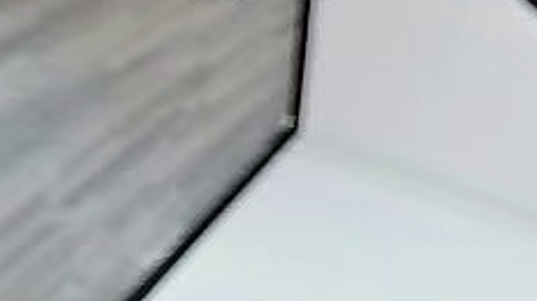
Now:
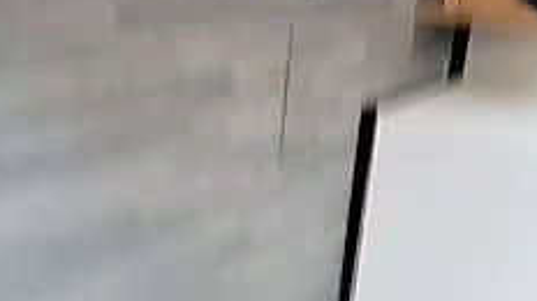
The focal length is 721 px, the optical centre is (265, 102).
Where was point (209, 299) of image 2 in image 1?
[179, 125]
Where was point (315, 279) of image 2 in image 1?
[272, 91]
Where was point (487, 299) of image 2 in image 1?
[422, 96]
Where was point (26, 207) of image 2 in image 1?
[10, 81]
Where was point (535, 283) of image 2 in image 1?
[463, 81]
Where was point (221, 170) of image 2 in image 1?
[177, 16]
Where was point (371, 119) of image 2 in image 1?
out of view
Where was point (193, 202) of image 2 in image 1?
[155, 48]
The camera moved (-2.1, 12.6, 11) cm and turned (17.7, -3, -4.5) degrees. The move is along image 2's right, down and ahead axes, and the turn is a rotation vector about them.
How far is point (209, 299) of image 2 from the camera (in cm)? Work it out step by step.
In image 1: (179, 125)
Lens distortion: small
Without the rotation = (179, 125) rotated by (-17.7, 3, 4.5) degrees = (203, 351)
Shift in y = 351 - 299 = 52 px
Pixels from centre = 351 - 102 = 249 px
Depth = (focal length · move down - pixels from centre · move ahead) / shift = (721 · 12.6 - 249 · 11) / 52 = (9084.6 - 2739) / 52 = 6345.6 / 52 = 122.0 cm
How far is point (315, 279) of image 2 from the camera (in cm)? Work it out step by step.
In image 1: (272, 91)
Lens distortion: small
Without the rotation = (272, 91) rotated by (-17.7, 3, 4.5) degrees = (303, 322)
Shift in y = 322 - 279 = 43 px
Pixels from centre = 322 - 102 = 220 px
Depth = (focal length · move down - pixels from centre · move ahead) / shift = (721 · 12.6 - 220 · 11) / 43 = (9084.6 - 2420) / 43 = 6664.6 / 43 = 155.0 cm
